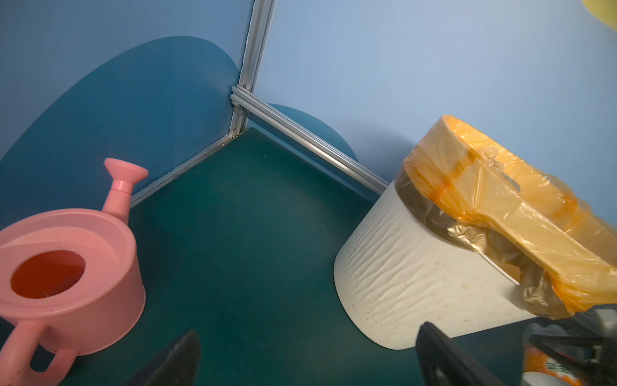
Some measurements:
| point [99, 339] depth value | 213 millimetres. |
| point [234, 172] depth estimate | 476 millimetres. |
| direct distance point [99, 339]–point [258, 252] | 217 millimetres. |
